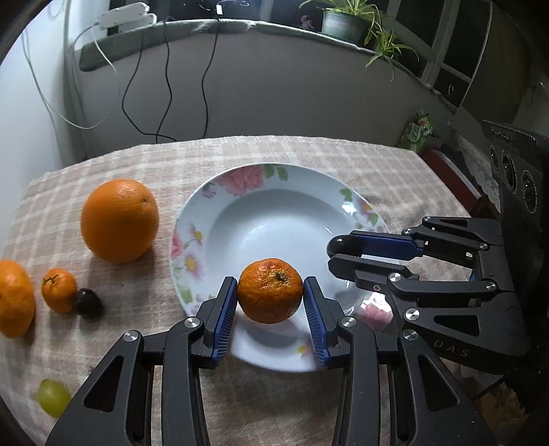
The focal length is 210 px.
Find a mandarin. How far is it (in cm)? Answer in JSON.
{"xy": [270, 290], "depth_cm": 10.3}
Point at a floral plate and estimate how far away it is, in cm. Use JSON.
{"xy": [192, 220], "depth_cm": 14.8}
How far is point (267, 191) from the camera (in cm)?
19.4
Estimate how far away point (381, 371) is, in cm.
11.4
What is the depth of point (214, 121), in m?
0.508
